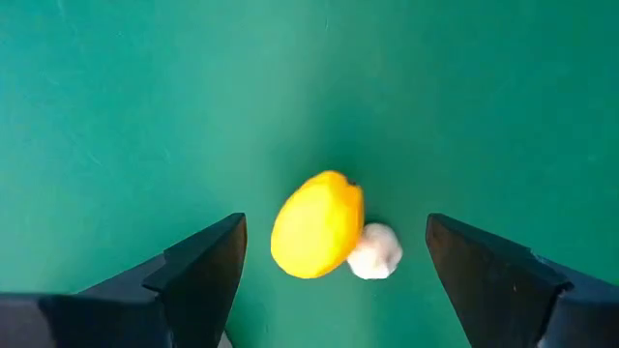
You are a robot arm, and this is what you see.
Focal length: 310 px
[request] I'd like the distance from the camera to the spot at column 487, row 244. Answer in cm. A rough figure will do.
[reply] Around 8 centimetres.
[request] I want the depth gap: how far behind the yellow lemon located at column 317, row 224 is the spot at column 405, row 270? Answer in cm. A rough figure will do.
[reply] Around 4 centimetres.
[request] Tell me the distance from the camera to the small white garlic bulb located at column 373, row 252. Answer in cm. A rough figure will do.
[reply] Around 19 centimetres.
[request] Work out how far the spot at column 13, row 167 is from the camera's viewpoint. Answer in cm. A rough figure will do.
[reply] Around 22 centimetres.
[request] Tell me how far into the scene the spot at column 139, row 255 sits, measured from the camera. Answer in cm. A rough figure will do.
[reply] Around 23 centimetres.
